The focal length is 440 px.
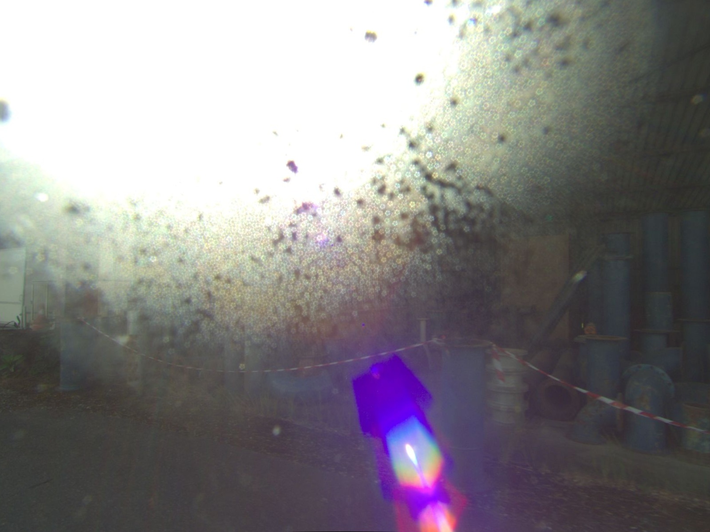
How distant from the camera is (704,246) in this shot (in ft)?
20.1

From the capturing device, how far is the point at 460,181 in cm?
1372

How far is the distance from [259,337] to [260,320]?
0.69 feet

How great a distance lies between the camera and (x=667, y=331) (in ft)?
19.3

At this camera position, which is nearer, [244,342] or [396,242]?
[244,342]

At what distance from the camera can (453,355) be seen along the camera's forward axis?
8.93 m

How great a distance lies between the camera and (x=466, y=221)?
60.5 feet

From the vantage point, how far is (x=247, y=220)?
2040 centimetres

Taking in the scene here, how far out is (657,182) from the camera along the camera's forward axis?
1283cm

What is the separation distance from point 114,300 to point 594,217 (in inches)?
624

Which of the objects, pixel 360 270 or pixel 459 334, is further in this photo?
pixel 360 270

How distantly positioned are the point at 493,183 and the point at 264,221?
10760 mm

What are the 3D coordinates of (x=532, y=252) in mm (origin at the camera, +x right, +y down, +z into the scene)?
(4461, -339, 11143)

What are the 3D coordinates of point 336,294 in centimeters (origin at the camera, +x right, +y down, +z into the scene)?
(-74, 107, 1725)

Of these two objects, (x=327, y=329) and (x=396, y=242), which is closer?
(x=327, y=329)

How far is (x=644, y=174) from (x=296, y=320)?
1099 cm

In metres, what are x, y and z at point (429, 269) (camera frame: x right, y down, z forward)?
(3.26, 0.16, 19.24)

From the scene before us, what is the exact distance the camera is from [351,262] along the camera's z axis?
21.2 metres

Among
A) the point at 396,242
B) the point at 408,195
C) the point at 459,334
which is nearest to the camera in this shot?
the point at 459,334

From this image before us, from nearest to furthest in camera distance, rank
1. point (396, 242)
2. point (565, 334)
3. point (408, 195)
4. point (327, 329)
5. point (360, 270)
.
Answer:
point (327, 329) → point (565, 334) → point (408, 195) → point (360, 270) → point (396, 242)

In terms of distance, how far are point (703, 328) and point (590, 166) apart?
736 centimetres

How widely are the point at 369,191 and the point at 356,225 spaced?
4911mm

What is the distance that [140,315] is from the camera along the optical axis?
635 cm
